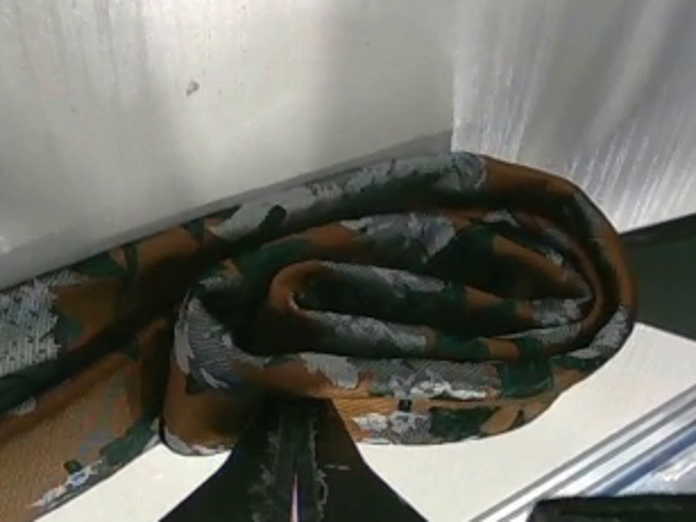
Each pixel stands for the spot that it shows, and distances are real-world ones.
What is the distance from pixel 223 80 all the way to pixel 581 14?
73mm

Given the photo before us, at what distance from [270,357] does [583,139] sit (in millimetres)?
97

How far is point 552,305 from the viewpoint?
14.5 cm

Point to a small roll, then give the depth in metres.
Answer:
[400, 296], 0.137 metres

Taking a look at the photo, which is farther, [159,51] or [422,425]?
[422,425]

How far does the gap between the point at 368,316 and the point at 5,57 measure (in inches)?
2.52

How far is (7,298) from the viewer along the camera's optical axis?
121mm

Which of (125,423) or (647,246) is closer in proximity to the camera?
(125,423)

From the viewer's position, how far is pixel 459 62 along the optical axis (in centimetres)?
15.1

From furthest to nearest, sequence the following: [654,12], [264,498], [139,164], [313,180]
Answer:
1. [654,12]
2. [313,180]
3. [139,164]
4. [264,498]

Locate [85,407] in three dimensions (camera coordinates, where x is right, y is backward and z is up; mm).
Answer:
(-41, -136, -23)

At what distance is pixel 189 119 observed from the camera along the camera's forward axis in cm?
12.4

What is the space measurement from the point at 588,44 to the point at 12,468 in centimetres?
12.5

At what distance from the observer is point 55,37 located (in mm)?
103

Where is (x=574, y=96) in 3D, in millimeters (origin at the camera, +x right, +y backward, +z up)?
(44, -179, 32)

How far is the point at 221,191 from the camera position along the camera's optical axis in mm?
137

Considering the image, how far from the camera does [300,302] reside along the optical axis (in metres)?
0.13

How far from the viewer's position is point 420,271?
0.14m
